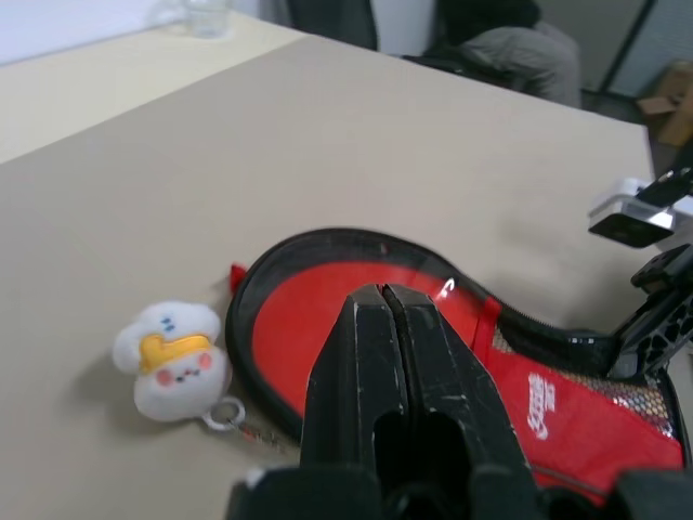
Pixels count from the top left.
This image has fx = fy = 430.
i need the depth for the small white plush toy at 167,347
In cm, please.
21.4 cm
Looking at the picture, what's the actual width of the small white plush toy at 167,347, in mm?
55 mm
